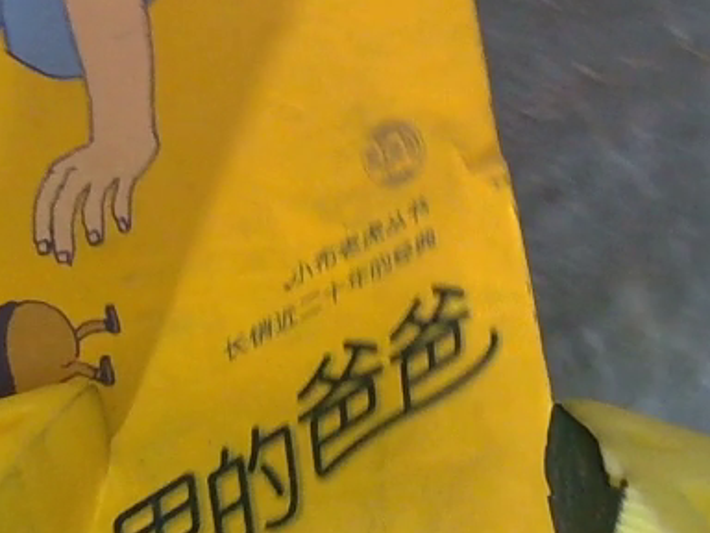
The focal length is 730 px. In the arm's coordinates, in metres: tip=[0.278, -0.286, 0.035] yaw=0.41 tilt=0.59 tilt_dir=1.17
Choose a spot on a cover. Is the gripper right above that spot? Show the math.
Cover: at (291, 97)
Where the gripper would land: (286, 406)
Gap right in the picture ~ 0.001 m
Gap up in the picture ~ 0.045 m
Picture right, in the arm's axes = (cos(yaw), sin(yaw)) = (cos(0.41), sin(0.41)) = (0.917, 0.399)
Picture up, in the arm's axes = (-sin(yaw), cos(yaw)) = (-0.399, 0.917)
Move = gap right * picture right + gap up * picture up = 0.001 * (0.917, 0.399) + 0.045 * (-0.399, 0.917) = (-0.017, 0.042) m
Goal = tip + move = (0.278, -0.286) + (-0.017, 0.042) = (0.261, -0.244) m
Distance to move = sqrt((-0.017)**2 + 0.042**2) = 0.045 m
Lined up (within 0.02 m)? 0.045 >= 0.02, so no
